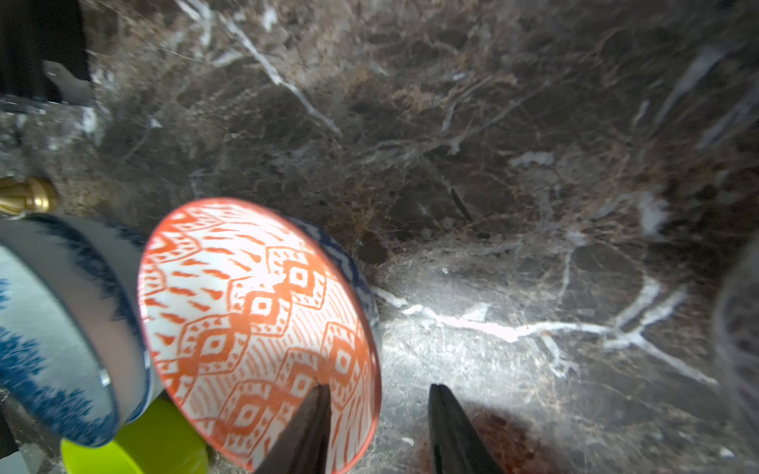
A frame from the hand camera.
pointing line of jaws within 30 millimeters of the orange-white patterned bowl near 257,323
[A] No
[B] Yes
Answer: A
Checking: how far is the orange-white patterned bowl near 257,323 from my camera right now?
[A] 261 millimeters
[B] 141 millimeters
Answer: B
Would you say the blue-white floral bowl near 83,387 is less than 160 millimeters from the gripper's fingertips?
[A] Yes
[B] No
Answer: B
